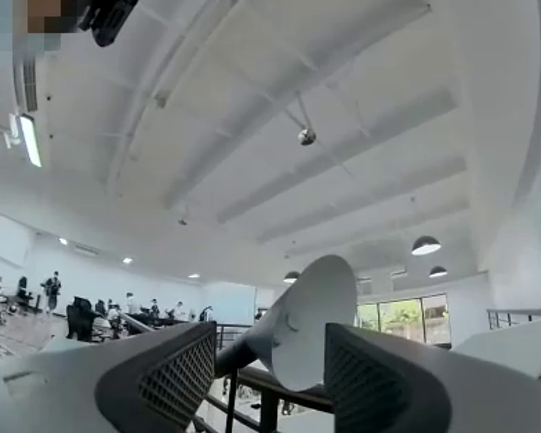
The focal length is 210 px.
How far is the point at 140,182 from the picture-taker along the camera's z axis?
14.791 feet

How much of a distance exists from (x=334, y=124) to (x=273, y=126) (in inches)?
38.80

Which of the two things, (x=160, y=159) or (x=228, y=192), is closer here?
(x=160, y=159)

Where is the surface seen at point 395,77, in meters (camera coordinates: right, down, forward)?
(1.715, -1.911, 2.332)

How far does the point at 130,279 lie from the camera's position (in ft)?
20.37

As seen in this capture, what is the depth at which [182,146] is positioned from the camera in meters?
3.59

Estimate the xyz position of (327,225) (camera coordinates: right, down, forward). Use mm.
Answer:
(1626, 250, 5805)

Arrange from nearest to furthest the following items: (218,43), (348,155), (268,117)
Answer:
(218,43) < (268,117) < (348,155)

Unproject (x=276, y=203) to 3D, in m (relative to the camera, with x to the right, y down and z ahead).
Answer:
(0.155, -0.332, 5.230)

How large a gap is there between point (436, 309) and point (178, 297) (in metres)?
8.90

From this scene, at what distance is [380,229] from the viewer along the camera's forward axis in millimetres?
5568

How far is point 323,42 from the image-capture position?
79.86 inches

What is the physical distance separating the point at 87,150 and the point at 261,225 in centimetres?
479.4

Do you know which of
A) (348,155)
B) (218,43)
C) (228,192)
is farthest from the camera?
(228,192)

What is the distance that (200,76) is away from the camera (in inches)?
95.21

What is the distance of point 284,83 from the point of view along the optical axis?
256.3 cm

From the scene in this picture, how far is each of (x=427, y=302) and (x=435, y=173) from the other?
490.0 cm

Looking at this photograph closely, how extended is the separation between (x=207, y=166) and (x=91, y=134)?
7.247ft

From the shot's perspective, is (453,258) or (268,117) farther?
(453,258)

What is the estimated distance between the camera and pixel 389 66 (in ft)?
7.24

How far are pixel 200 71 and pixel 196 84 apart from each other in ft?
0.75

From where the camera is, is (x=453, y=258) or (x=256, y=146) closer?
(x=256, y=146)

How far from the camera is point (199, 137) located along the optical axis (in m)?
3.40
